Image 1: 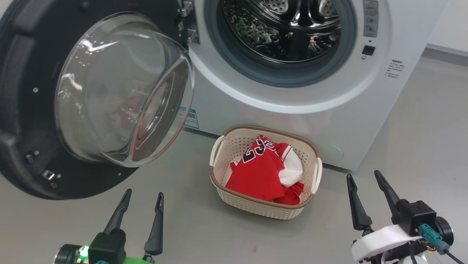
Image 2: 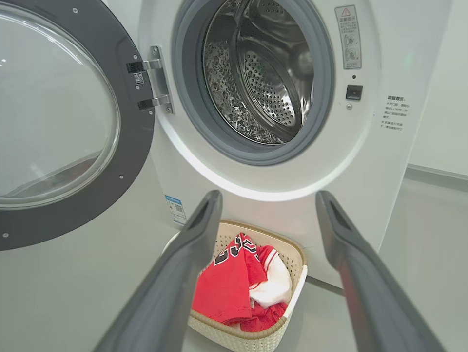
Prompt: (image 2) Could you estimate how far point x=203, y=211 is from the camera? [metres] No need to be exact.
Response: 0.10

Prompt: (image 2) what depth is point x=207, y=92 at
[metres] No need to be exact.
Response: 0.60

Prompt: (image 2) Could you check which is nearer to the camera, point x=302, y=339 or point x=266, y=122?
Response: point x=302, y=339

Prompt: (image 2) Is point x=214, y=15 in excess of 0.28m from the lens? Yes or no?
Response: yes

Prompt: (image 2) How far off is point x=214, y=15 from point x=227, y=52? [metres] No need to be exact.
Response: 0.35

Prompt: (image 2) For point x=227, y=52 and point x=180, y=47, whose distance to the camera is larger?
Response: point x=227, y=52

